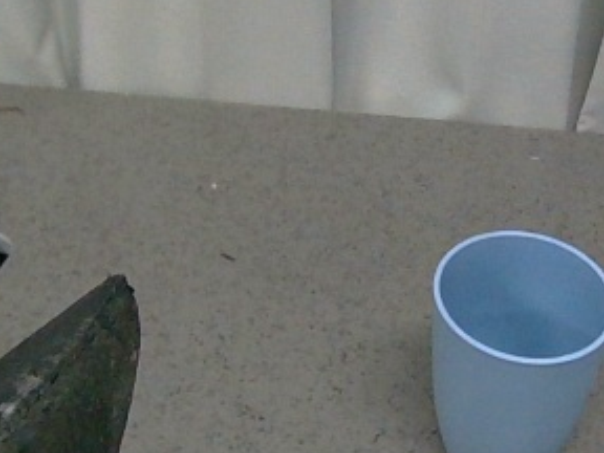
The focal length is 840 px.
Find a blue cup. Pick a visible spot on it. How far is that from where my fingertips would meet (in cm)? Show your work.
Where the fingertips would meet: pixel (477, 332), depth ≈ 10.2 cm
Blue cup: pixel (523, 305), depth ≈ 40.9 cm
Forward = object depth - fingertip depth = 40.9 - 10.2 = 30.7 cm
Right of the fingertips ≈ 4.9 cm
Down from the fingertips ≈ 5.2 cm
Distance = sqrt(forward^2 + right^2 + down^2) = sqrt(30.7^2 + 4.9^2 + 5.2^2) = 31.5 cm
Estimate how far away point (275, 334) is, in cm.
47.1
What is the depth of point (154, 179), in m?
0.59
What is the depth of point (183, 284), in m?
0.50
